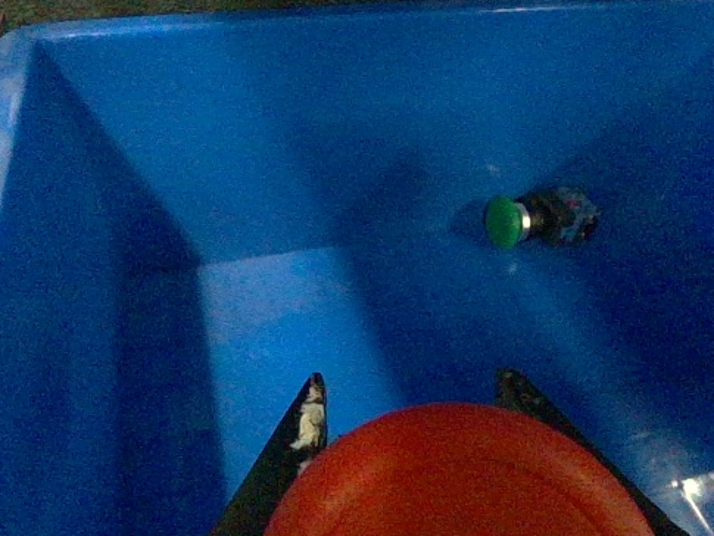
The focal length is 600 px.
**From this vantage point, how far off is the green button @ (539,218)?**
41.7 centimeters

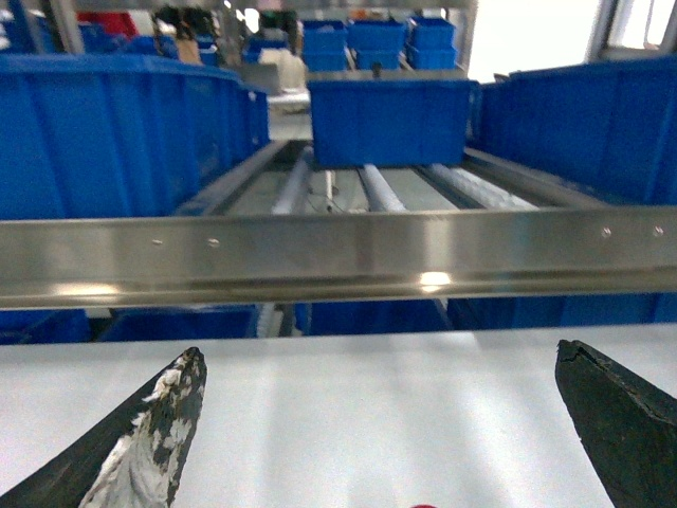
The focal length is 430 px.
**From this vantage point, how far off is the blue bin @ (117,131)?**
39.9 centimeters

